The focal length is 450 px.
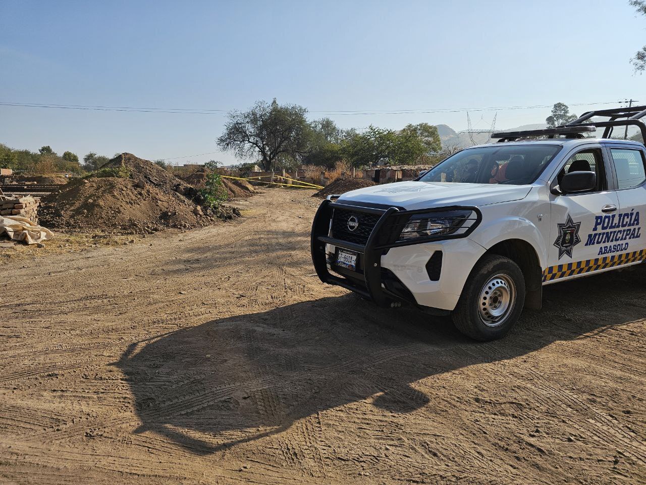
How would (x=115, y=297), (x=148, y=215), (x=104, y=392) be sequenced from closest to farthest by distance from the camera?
(x=104, y=392) < (x=115, y=297) < (x=148, y=215)

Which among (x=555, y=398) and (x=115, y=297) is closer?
(x=555, y=398)

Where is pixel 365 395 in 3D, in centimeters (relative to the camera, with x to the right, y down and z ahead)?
(33, 118, 350)

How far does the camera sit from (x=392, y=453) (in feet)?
9.20

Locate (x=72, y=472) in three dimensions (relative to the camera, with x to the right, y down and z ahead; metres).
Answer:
(-1.45, 1.34, 2.63)

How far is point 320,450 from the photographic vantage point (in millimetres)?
2848

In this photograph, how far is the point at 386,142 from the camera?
4109 centimetres

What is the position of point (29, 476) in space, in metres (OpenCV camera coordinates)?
(-1.68, 1.34, 2.60)

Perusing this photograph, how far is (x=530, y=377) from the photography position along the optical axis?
380 cm

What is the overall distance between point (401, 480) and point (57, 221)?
12.1m

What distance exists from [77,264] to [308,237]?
5.18 metres

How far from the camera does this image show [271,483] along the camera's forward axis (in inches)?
101

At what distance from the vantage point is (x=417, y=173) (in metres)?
24.8

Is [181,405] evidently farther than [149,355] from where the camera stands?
No

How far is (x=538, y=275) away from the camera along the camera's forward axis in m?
4.69

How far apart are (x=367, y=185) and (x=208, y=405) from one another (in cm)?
1925

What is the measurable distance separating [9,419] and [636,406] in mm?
4510

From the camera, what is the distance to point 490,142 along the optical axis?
6199mm

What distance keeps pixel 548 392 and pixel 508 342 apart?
1.02 metres

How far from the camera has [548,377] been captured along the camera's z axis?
3818mm

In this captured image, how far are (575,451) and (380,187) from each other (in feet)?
10.8

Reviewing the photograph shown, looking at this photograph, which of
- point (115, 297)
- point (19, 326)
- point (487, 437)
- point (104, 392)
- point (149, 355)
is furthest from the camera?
point (115, 297)

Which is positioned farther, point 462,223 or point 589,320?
point 589,320
